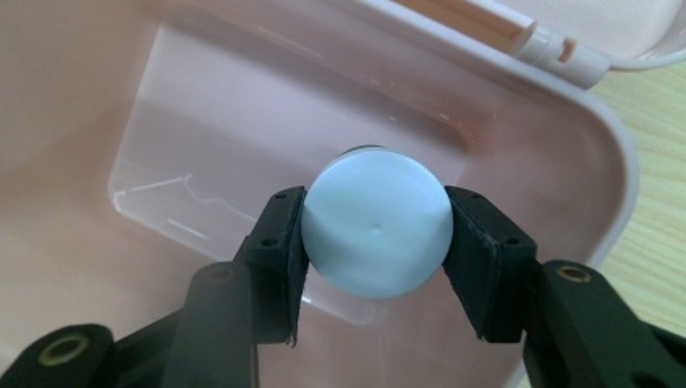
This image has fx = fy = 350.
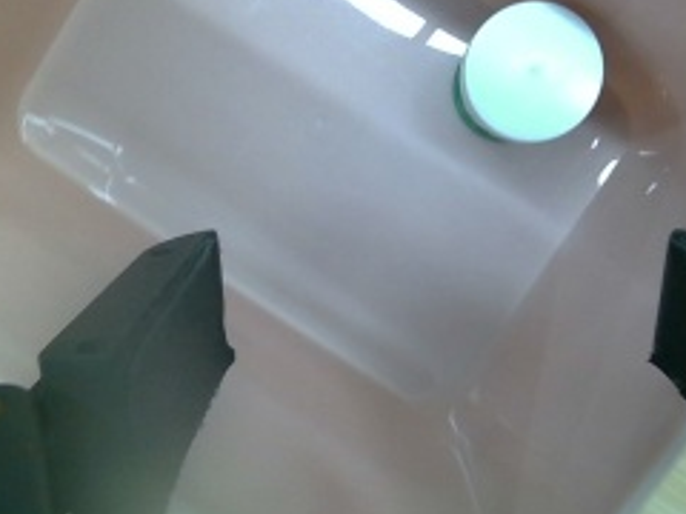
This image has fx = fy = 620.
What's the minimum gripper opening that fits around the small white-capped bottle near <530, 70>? 0.041 meters
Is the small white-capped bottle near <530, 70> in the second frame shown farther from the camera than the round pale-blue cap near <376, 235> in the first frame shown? Yep
